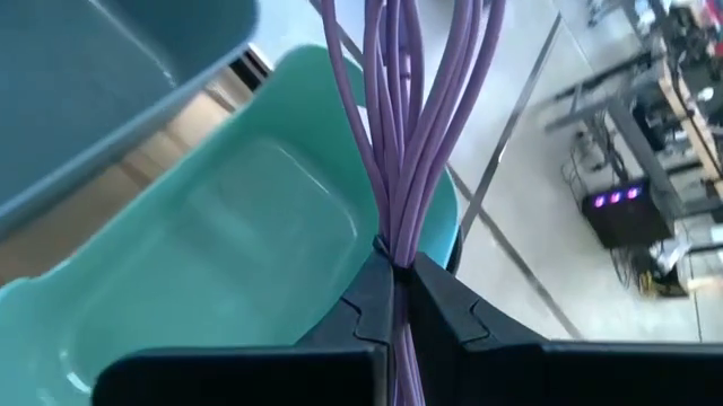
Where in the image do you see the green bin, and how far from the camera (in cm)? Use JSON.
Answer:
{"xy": [272, 265], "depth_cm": 31.1}

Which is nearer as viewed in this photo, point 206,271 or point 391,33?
point 391,33

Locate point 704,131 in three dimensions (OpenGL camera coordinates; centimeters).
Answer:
(257.2, 55.0, -277.9)

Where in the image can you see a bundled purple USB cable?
(398, 125)

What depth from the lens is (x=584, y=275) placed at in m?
2.855

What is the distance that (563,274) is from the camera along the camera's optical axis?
264.3 centimetres

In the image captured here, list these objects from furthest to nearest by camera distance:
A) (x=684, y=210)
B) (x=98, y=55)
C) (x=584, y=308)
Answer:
1. (x=684, y=210)
2. (x=584, y=308)
3. (x=98, y=55)

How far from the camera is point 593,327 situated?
8.931 feet

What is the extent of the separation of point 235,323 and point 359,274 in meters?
0.227

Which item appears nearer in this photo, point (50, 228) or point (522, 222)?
point (50, 228)

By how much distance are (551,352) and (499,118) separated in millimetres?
2847

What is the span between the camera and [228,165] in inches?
12.34

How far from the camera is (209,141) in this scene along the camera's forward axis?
243 mm

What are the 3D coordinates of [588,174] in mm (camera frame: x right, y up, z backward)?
(2045, 269, -3393)

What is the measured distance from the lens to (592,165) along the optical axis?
135.30 inches

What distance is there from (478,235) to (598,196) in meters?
1.746

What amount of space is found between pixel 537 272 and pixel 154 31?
2.545 meters

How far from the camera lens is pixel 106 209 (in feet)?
0.830

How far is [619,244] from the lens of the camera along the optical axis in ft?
10.242
